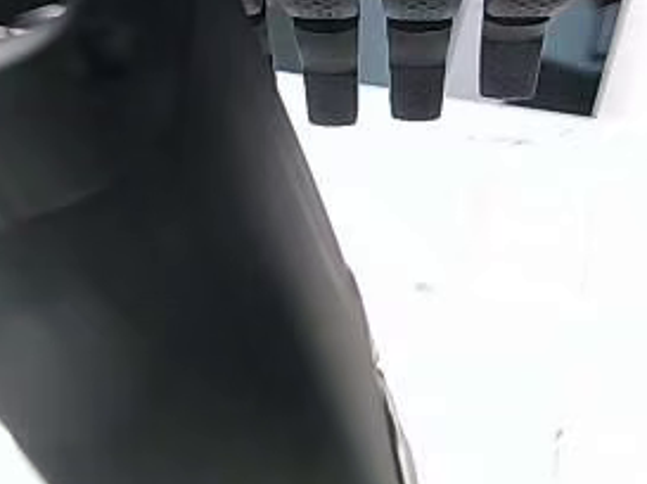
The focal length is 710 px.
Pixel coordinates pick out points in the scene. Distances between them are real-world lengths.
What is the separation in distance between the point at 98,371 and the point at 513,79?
0.369 feet

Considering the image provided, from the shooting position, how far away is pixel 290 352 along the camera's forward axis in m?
0.066

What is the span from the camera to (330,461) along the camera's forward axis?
74mm

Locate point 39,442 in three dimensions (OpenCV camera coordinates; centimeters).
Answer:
(-2.4, 1.7, 6.5)

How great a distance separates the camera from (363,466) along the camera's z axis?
79 millimetres

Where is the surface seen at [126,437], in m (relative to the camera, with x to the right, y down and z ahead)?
(-0.017, 0.016, 0.065)

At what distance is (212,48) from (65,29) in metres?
0.011

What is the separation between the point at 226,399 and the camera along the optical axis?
65mm

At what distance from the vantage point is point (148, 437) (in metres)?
0.065

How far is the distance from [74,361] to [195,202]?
0.053ft

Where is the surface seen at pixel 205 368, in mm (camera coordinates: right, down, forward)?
(-10, 10, 62)

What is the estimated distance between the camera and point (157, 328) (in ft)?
0.193

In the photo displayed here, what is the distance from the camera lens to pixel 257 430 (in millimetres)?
68

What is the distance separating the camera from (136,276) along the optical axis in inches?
2.20

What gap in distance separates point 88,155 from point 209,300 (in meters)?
0.016

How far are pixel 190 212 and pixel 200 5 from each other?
1.6cm

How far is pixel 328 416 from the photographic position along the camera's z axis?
72 millimetres
